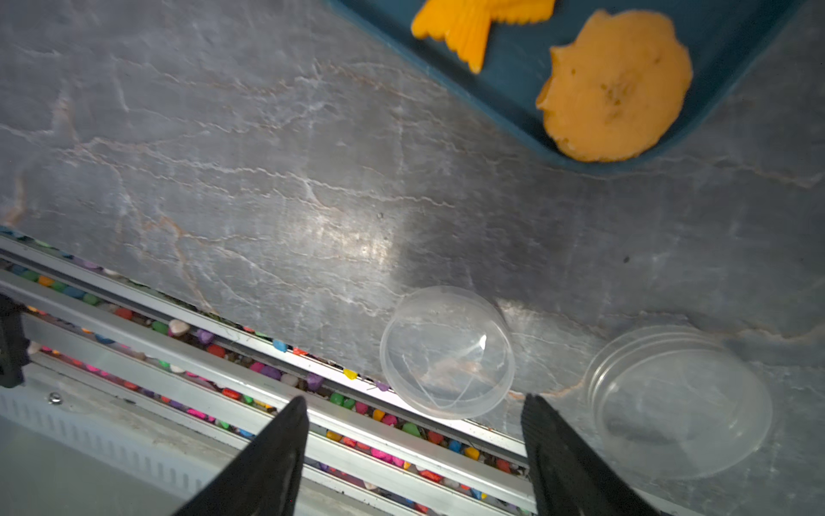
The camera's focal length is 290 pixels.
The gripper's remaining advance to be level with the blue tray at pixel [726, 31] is 5 cm.
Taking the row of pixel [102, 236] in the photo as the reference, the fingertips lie below it.
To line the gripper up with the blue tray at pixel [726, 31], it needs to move 10 cm to the right.
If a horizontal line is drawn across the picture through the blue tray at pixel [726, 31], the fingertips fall below it.
